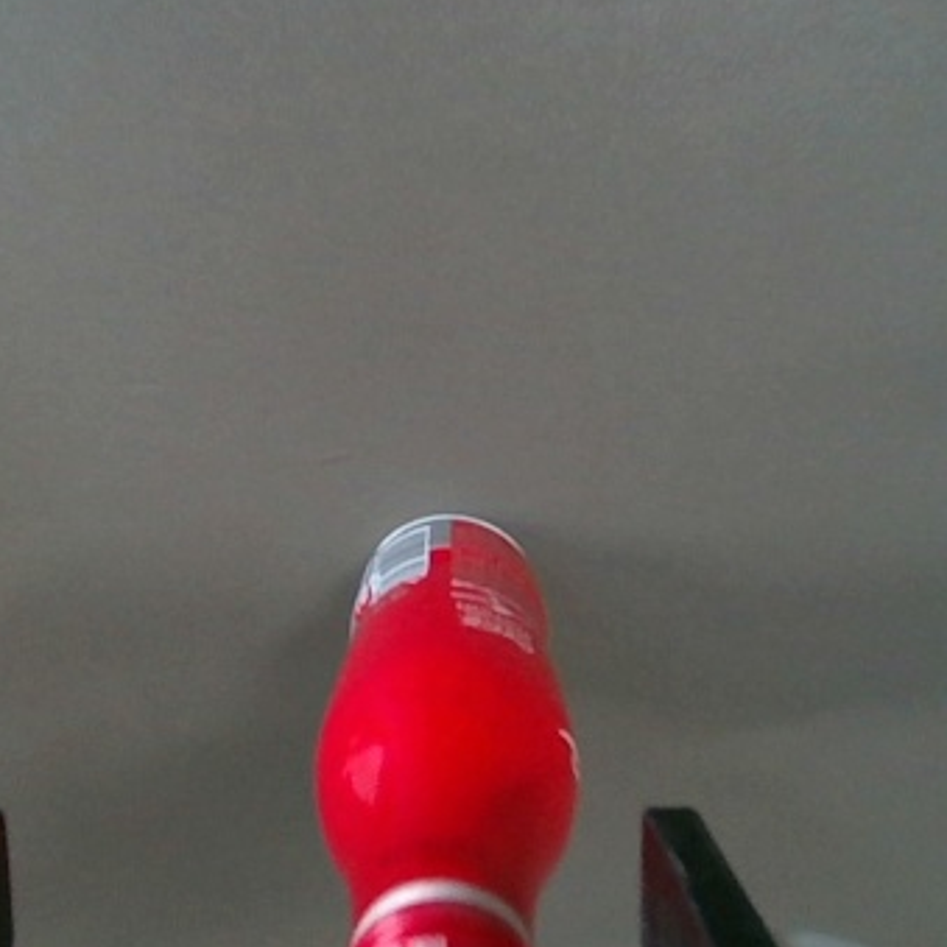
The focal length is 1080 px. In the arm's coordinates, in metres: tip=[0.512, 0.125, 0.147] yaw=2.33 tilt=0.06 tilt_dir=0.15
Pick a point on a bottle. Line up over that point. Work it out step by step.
Bottle: at (439, 825)
Where the gripper would land: (335, 716)
Gap right in the picture ≈ 0.019 m
Gap up in the picture ≈ -0.005 m
Picture right, in the arm's axes = (cos(yaw), sin(yaw)) = (cos(2.33), sin(2.33)) = (-0.688, 0.725)
Picture up, in the arm's axes = (-sin(yaw), cos(yaw)) = (-0.725, -0.688)
Move = gap right * picture right + gap up * picture up = 0.019 * (-0.688, 0.725) + (-0.005) * (-0.725, -0.688) = (-0.009, 0.017) m
Target = tip + move = (0.512, 0.125) + (-0.009, 0.017) = (0.503, 0.142) m
Length of the move = sqrt((-0.009)^2 + 0.017^2) = 0.019 m
Already lined up (within 0.02 m)? 0.019 < 0.02, so yes
